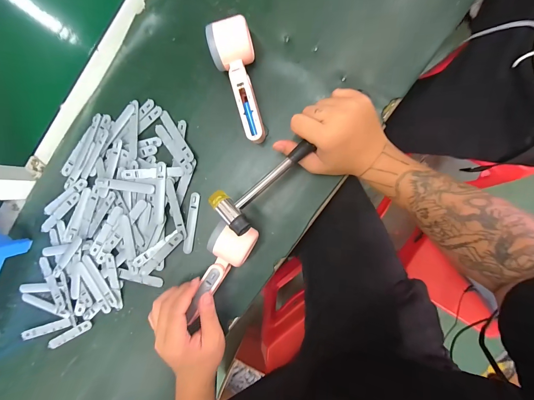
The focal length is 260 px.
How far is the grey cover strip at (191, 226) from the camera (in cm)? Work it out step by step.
Edges: (196, 192), (187, 254)
Real size ≈ 9.9 cm
Size in pixels = sqrt((196 - 187)^2 + (254 - 192)^2) = 63 px
Distance = focal length * real size / size in pixels = 260 * 9.9 / 63 = 40.9 cm
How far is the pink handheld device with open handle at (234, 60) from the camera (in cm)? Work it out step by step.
Edges: (222, 19), (260, 143)
Real size ≈ 18.4 cm
Size in pixels = sqrt((260 - 222)^2 + (143 - 19)^2) = 130 px
Distance = focal length * real size / size in pixels = 260 * 18.4 / 130 = 36.8 cm
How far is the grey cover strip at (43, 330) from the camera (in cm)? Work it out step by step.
Edges: (21, 337), (70, 321)
Real size ≈ 9.0 cm
Size in pixels = sqrt((70 - 21)^2 + (337 - 321)^2) = 52 px
Distance = focal length * real size / size in pixels = 260 * 9.0 / 52 = 45.0 cm
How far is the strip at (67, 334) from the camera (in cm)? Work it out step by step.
Edges: (47, 347), (91, 322)
Real size ≈ 8.5 cm
Size in pixels = sqrt((91 - 47)^2 + (347 - 322)^2) = 51 px
Distance = focal length * real size / size in pixels = 260 * 8.5 / 51 = 43.3 cm
